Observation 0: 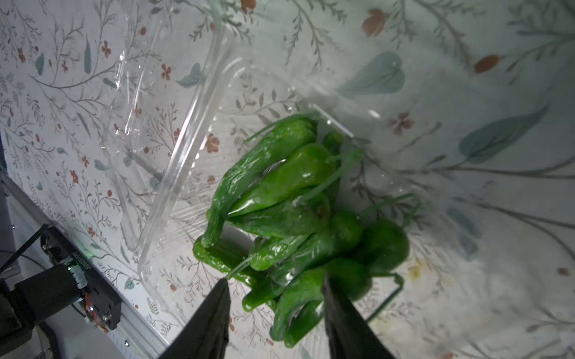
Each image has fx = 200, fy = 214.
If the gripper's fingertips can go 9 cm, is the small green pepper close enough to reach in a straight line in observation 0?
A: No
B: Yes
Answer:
B
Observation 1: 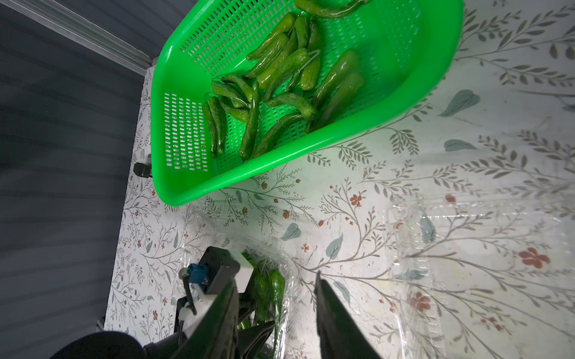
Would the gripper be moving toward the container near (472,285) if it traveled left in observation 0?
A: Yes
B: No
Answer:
B
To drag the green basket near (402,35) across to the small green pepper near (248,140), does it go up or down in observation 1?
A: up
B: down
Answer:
B
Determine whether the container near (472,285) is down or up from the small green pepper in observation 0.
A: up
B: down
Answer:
B
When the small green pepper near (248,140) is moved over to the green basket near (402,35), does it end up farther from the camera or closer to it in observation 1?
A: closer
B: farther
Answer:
A
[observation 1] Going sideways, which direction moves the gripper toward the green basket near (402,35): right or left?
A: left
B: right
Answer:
B
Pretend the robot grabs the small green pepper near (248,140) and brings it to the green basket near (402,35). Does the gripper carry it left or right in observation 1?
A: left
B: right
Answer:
B
